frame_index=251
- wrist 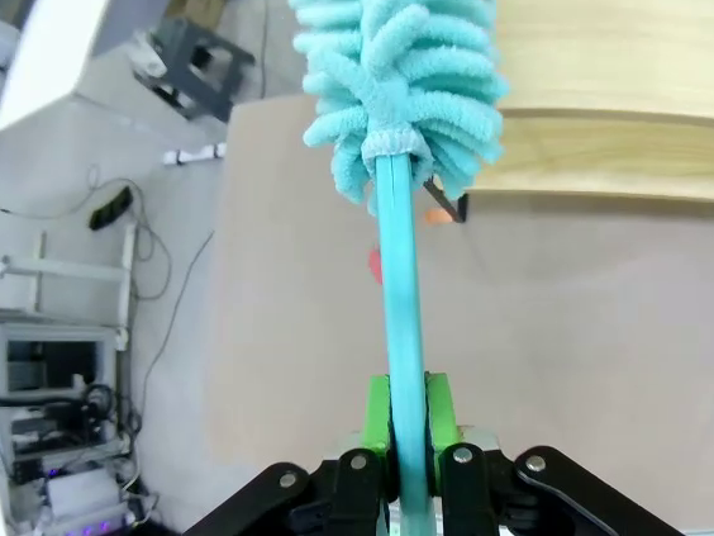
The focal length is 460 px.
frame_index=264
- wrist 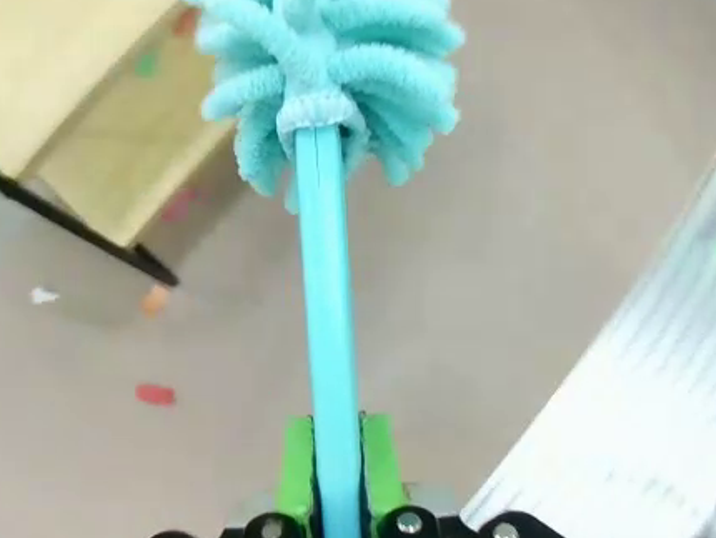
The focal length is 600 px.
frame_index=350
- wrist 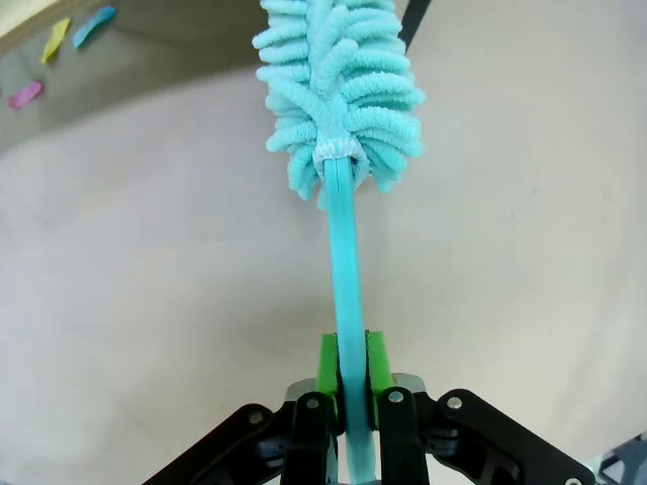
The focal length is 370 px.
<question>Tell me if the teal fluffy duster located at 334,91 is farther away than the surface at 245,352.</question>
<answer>no</answer>
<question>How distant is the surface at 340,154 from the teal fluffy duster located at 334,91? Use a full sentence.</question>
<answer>The 3D distance between the teal fluffy duster located at 334,91 and the surface at 340,154 comes to 0.8 inches.</answer>
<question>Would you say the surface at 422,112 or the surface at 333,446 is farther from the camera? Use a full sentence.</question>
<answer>Of the surface at 422,112 and the surface at 333,446, the more remote from the camera is the surface at 422,112.</answer>
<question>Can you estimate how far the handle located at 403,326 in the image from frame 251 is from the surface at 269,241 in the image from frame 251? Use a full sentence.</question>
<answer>The distance from the surface at 269,241 in the image from frame 251 to the handle located at 403,326 in the image from frame 251 is 23.4 inches.</answer>
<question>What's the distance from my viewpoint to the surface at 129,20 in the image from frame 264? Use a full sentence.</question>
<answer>The picture puts the surface at 129,20 in the image from frame 264 at a depth of 13.2 inches.</answer>
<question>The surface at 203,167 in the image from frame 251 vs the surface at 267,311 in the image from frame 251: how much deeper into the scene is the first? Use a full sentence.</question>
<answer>Along the optical axis, the surface at 203,167 in the image from frame 251 is offset behind the surface at 267,311 in the image from frame 251 by 48.8 inches.</answer>
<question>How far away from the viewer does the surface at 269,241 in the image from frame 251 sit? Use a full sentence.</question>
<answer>The surface at 269,241 in the image from frame 251 sits 27.2 inches from the camera.</answer>
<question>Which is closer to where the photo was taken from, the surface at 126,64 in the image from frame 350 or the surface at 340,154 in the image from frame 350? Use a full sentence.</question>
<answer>In the comparison between the surface at 126,64 in the image from frame 350 and the surface at 340,154 in the image from frame 350, the closer to the camera is the surface at 340,154 in the image from frame 350.</answer>
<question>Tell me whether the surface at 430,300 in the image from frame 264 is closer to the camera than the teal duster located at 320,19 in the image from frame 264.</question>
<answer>no</answer>
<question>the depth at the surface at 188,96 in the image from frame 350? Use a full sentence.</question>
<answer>The depth of the surface at 188,96 in the image from frame 350 is 9.7 inches.</answer>
